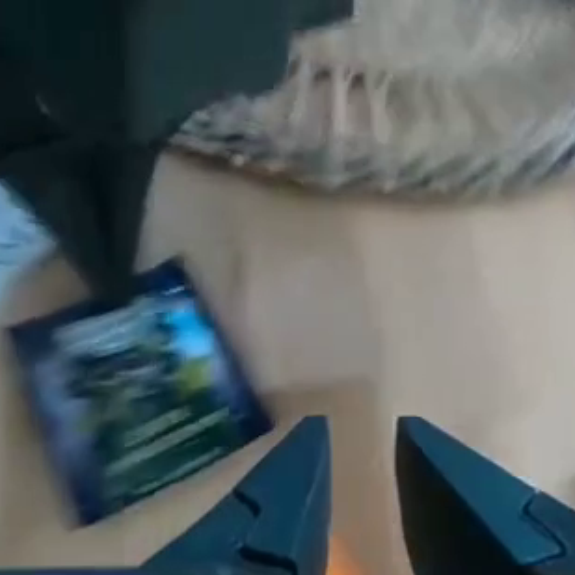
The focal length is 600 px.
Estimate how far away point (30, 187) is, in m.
0.153
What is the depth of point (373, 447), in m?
0.194
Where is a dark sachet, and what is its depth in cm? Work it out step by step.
Position in the image: (147, 408)
Opposite edges: (41, 430), (230, 346)
Size in pixels = √((230 − 41)² + (430 − 346)²) = 207 px
True size ≈ 6.4 cm
Depth = focal length × true size / size in pixels = 600 × 6.4 / 207 = 18.6 cm
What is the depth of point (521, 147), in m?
0.239
